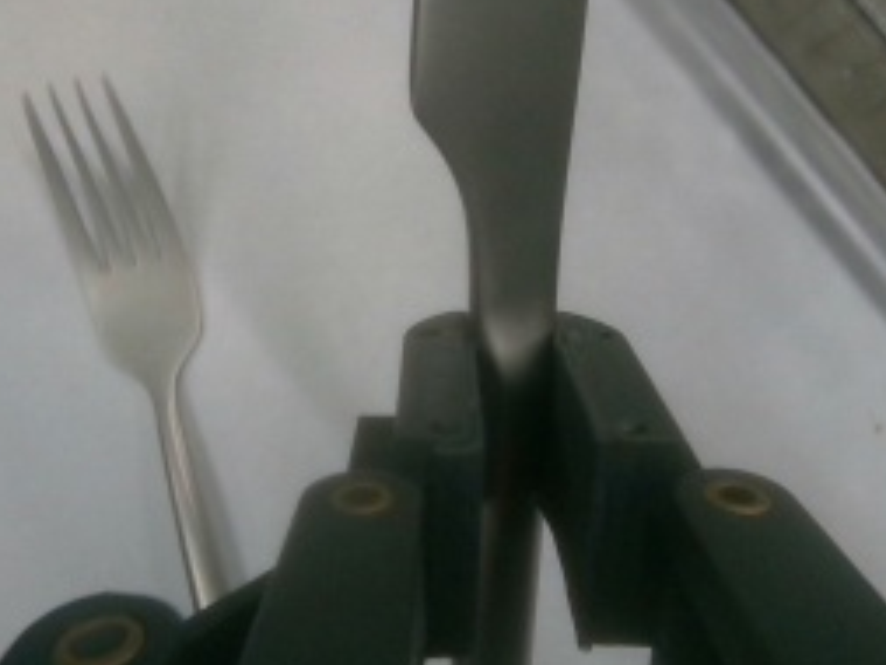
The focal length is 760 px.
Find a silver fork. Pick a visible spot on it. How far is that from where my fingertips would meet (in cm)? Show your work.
Where the fingertips would meet: at (500, 381), depth ≈ 11.2 cm
Silver fork: at (127, 257), depth ≈ 17.4 cm
Forward = object depth - fingertip depth = 17.4 - 11.2 = 6.2 cm
Right of the fingertips ≈ -8.0 cm
Down from the fingertips ≈ -2.4 cm
Distance = sqrt(forward^2 + right^2 + down^2) = sqrt(6.2^2 + (-8.0)^2 + (-2.4)^2) = 10.4 cm
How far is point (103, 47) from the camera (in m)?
0.18
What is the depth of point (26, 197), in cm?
17.4
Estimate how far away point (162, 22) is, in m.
0.18
